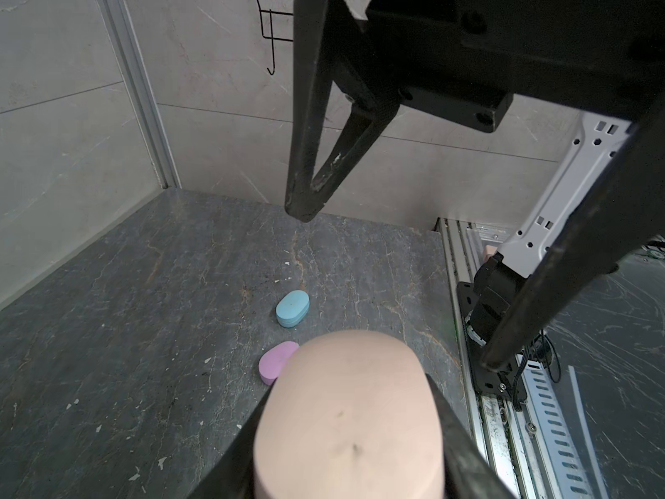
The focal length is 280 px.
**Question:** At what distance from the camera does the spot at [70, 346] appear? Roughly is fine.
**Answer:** Its depth is about 0.43 meters.

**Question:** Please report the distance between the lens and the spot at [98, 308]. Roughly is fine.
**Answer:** 0.48 meters or so.

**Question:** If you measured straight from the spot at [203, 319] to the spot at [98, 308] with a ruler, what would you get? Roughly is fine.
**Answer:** Roughly 0.17 meters in a straight line.

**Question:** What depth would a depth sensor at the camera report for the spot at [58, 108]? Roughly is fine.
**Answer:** It's 0.52 meters away.

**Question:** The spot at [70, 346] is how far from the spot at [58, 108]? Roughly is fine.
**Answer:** ~0.39 meters

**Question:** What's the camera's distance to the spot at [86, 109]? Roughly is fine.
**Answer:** That's 0.57 meters.

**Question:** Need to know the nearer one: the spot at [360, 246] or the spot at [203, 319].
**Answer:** Going with the spot at [203, 319].

